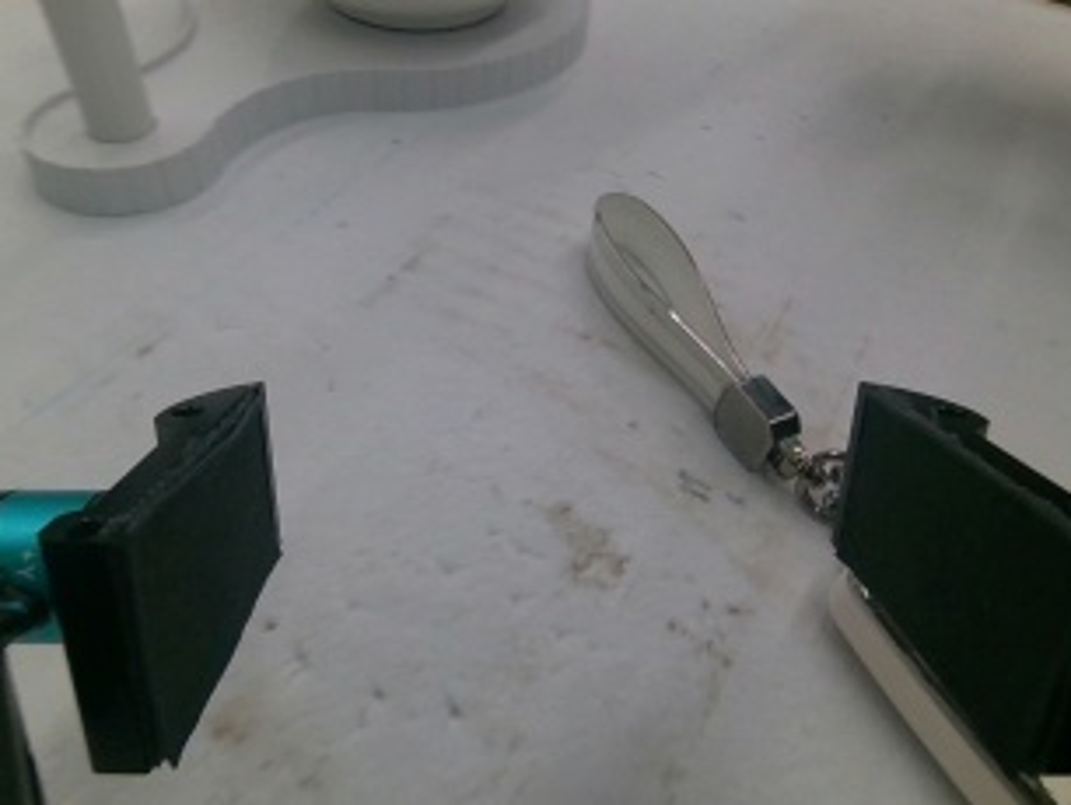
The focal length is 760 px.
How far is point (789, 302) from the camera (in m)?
0.218
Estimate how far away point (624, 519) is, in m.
0.167
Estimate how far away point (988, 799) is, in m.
0.126
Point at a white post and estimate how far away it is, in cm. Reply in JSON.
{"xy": [127, 120], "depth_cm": 22.7}
